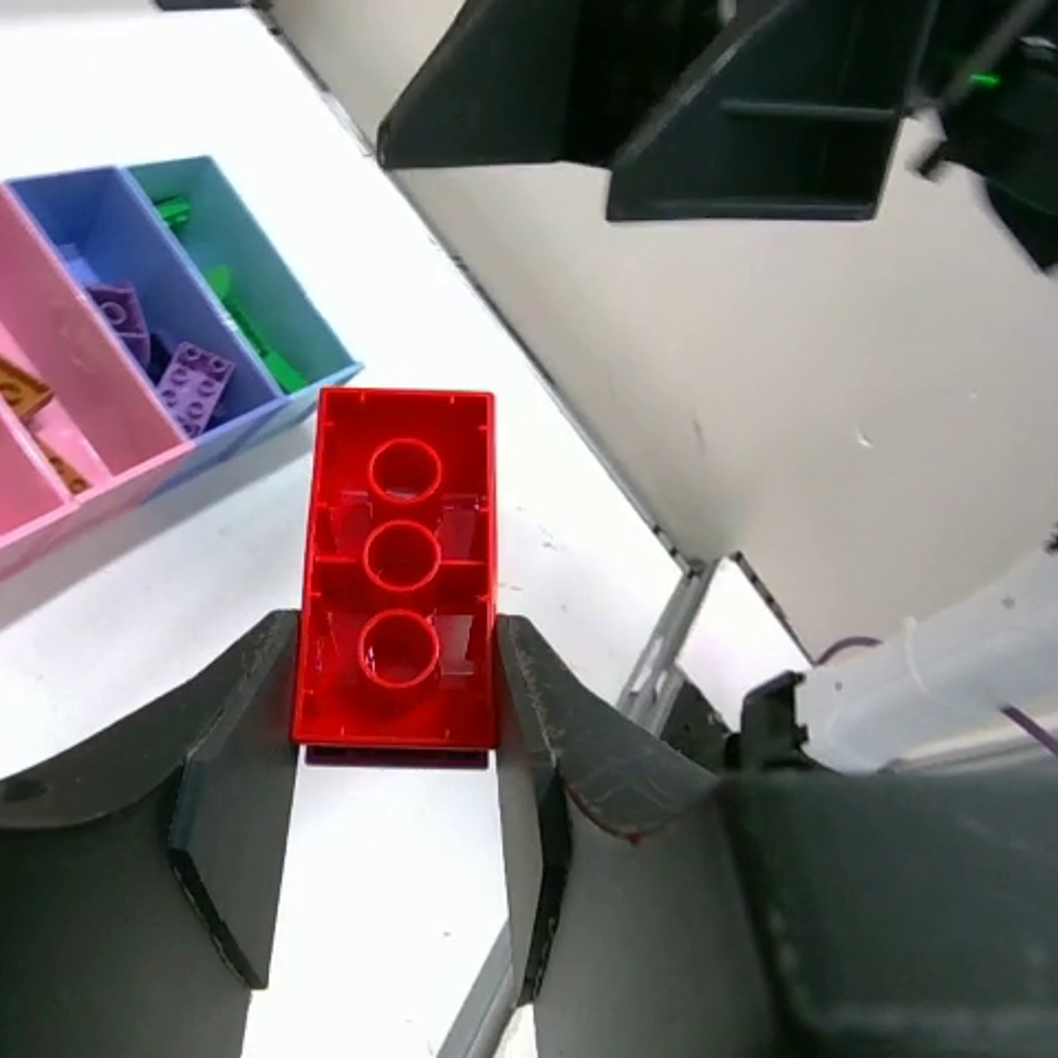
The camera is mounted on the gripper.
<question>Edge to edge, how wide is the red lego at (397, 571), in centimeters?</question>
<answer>3.1 cm</answer>
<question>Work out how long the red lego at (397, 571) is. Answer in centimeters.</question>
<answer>6.4 cm</answer>
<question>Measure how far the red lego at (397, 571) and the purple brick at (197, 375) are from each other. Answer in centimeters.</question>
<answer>37.8 cm</answer>
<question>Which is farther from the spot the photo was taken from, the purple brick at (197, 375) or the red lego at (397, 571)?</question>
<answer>The purple brick</answer>
